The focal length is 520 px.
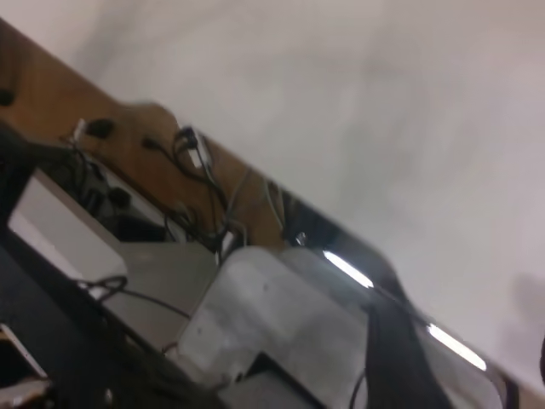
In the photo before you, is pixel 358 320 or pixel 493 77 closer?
pixel 493 77

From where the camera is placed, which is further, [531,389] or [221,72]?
[221,72]

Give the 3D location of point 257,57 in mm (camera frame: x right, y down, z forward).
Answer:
(-10, -154, 528)

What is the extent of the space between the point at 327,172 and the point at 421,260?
0.379 ft

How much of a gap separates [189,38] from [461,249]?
36.3 cm

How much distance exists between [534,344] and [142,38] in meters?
0.508

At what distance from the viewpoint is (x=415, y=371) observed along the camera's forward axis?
0.097 meters

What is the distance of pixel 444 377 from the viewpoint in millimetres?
798

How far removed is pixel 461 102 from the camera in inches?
16.68

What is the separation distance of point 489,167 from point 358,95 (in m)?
0.131

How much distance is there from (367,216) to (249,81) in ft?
0.620

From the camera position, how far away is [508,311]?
1.299 ft

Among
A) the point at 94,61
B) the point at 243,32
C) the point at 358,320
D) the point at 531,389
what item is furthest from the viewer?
the point at 358,320

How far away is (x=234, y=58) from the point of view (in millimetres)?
542

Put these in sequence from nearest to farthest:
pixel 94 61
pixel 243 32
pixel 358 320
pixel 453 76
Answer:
pixel 453 76 < pixel 243 32 < pixel 94 61 < pixel 358 320

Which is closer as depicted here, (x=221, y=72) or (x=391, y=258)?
(x=391, y=258)

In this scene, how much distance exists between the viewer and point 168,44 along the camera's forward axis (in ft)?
1.937

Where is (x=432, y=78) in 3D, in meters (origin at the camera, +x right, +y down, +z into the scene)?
(0.138, -0.109, 0.437)

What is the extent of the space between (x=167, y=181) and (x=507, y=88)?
3.599 ft

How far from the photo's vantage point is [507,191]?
15.81 inches

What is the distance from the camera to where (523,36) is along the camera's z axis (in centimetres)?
40.4

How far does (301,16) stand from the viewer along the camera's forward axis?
1.657ft

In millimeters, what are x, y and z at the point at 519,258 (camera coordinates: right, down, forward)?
(190, 38, 394)
